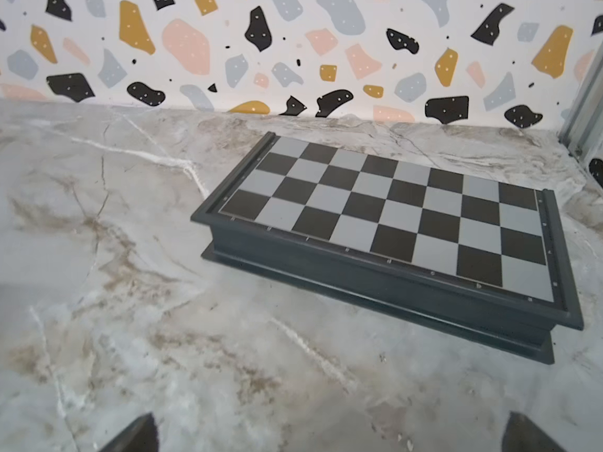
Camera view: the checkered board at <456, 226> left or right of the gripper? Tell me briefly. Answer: Right for the checkered board at <456, 226>.
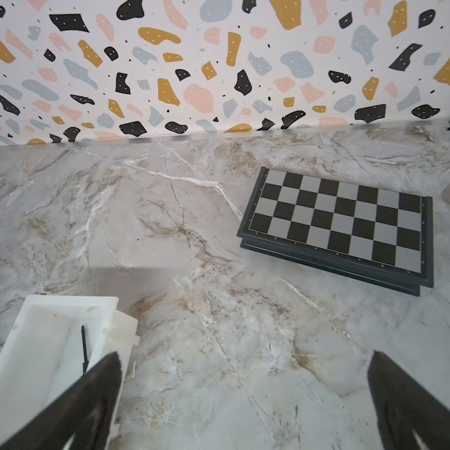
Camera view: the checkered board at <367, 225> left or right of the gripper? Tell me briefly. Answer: Right for the checkered board at <367, 225>.
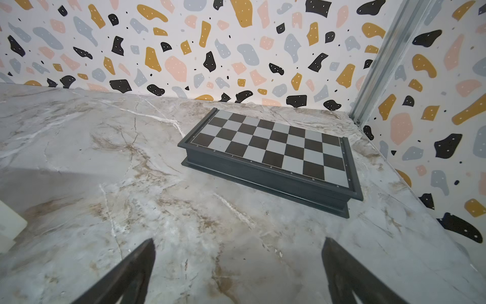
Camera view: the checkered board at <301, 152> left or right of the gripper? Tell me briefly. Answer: Right for the checkered board at <301, 152>.
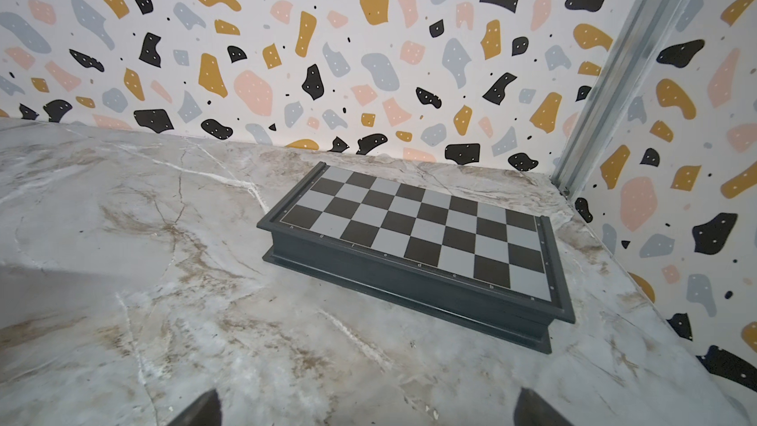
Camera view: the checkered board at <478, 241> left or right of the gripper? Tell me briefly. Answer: Right for the checkered board at <478, 241>.
